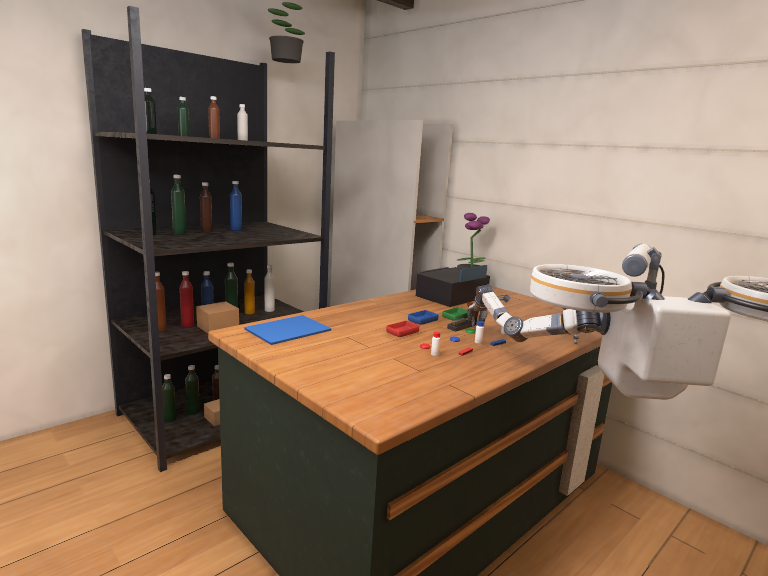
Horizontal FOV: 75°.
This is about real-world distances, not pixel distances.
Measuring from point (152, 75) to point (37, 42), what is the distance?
0.52 metres

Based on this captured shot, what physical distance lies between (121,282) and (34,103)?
3.270ft

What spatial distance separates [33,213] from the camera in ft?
8.52

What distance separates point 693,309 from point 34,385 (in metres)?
3.18

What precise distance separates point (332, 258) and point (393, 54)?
60.75 inches

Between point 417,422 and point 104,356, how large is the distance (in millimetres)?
2345

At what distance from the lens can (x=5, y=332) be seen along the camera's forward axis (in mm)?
2631

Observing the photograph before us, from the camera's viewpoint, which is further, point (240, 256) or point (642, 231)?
point (240, 256)

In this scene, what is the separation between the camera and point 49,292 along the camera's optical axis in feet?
8.95

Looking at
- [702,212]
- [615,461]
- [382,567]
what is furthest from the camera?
[615,461]

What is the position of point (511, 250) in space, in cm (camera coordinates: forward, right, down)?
(307.8, 78.6, -23.1)

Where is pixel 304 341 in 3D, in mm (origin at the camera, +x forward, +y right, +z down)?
(2039, -325, 219)

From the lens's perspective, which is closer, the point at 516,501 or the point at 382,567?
the point at 382,567

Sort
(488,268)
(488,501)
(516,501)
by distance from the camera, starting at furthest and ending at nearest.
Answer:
(488,268) > (516,501) > (488,501)

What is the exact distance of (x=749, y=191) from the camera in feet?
7.12

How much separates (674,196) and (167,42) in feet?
9.29

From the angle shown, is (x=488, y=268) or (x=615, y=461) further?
(x=488, y=268)

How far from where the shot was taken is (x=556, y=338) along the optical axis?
2255mm

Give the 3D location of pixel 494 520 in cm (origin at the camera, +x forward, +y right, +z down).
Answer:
(203.1, 45.0, 94.6)

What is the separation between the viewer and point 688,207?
2.35 meters

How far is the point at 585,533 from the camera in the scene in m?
2.31

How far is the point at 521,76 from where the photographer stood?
2.87 m

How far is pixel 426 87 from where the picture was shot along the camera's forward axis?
3388mm
